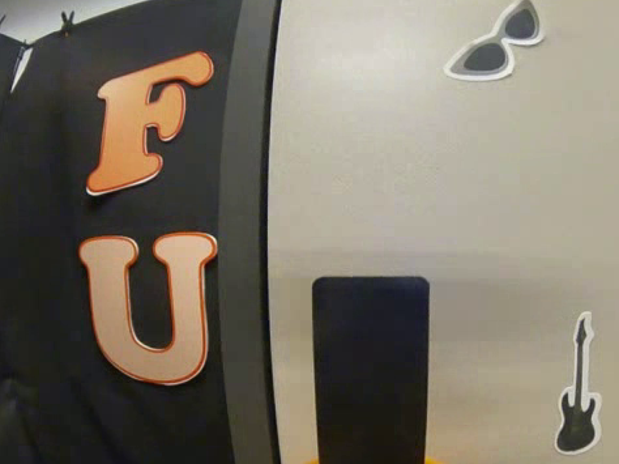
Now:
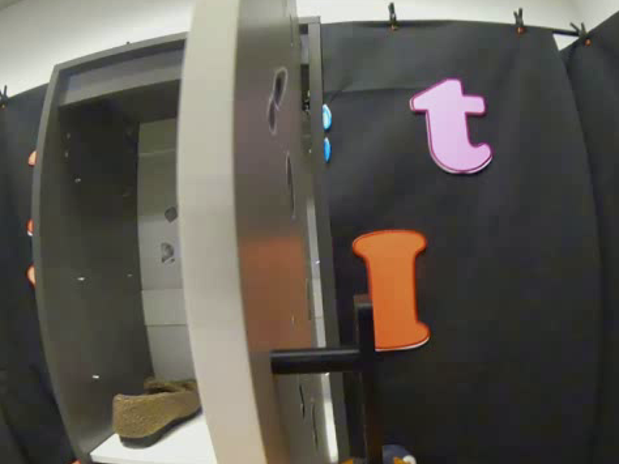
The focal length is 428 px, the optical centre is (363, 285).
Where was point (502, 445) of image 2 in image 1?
out of view
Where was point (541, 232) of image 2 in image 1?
out of view
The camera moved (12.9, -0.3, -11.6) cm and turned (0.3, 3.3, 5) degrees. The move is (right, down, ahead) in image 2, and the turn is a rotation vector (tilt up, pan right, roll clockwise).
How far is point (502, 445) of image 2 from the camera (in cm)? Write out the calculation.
Match in image 1: out of view, so can't triangulate
Depth: about 78.1 cm
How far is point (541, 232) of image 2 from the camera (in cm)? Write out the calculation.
Match in image 1: out of view, so can't triangulate
Depth: about 78.5 cm
